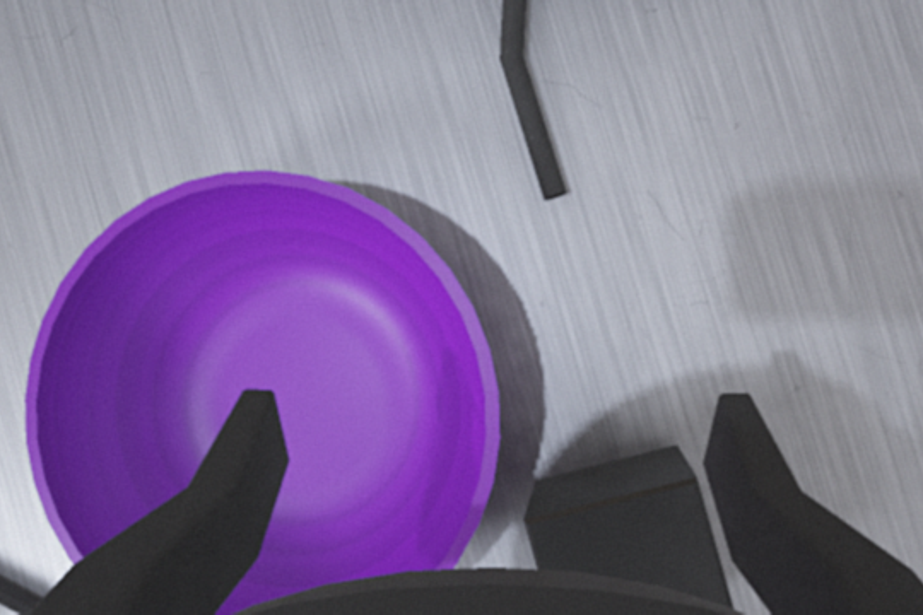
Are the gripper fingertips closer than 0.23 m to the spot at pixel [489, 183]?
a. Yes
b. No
a
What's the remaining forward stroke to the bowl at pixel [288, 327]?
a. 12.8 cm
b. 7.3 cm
b
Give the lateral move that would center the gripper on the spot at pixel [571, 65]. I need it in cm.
right 1.9 cm
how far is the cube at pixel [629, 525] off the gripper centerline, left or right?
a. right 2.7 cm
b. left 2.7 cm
a
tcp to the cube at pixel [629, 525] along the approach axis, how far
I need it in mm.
14 mm
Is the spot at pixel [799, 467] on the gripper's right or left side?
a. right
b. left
a
